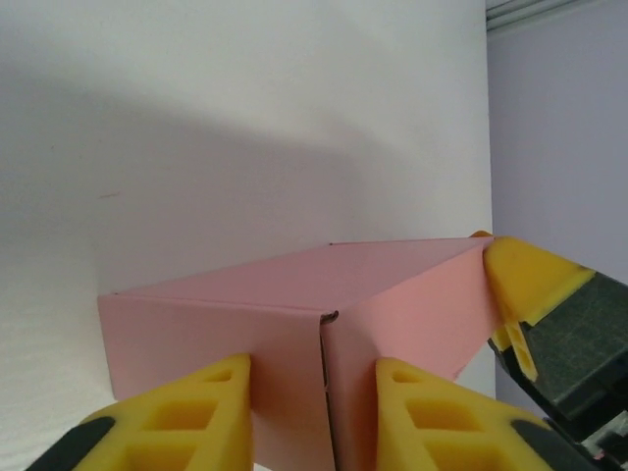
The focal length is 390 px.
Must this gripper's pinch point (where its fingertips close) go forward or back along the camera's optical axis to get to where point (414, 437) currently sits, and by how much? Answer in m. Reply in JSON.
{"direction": "back", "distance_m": 0.034}

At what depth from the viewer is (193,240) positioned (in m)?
0.171

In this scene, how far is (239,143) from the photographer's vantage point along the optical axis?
0.194 m

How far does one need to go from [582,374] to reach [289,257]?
0.465 feet

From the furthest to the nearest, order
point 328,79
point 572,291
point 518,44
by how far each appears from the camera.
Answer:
point 518,44, point 328,79, point 572,291

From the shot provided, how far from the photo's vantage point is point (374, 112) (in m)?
0.308

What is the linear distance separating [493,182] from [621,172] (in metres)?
0.185

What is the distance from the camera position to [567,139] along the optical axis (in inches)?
24.99

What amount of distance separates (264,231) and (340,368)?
135mm

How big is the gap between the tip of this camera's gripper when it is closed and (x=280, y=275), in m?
0.051

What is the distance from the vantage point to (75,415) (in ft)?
0.428

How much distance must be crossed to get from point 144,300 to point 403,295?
77mm

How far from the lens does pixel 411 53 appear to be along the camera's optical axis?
1.221 feet

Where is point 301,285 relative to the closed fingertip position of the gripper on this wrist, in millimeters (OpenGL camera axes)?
(-5, 20, -19)

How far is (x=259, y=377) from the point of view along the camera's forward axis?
8.8 cm

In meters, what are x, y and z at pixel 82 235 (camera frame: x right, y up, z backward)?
(-0.080, 0.000, -0.134)

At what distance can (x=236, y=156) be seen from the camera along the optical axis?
192mm

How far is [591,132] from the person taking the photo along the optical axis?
0.615 meters

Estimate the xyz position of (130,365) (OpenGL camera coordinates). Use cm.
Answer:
(-6.0, -4.3, -12.8)

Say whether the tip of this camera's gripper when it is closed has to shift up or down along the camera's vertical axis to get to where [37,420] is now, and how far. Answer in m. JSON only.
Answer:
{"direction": "down", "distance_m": 0.024}

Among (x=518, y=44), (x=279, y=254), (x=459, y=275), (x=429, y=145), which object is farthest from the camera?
(x=518, y=44)

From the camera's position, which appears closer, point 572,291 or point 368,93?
point 572,291

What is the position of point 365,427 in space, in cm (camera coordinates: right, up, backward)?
(1.2, -4.3, -8.6)

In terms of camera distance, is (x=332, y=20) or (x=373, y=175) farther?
(x=373, y=175)

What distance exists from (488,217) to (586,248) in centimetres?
17.1

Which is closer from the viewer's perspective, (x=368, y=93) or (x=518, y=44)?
(x=368, y=93)

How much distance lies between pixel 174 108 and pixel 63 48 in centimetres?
4.4
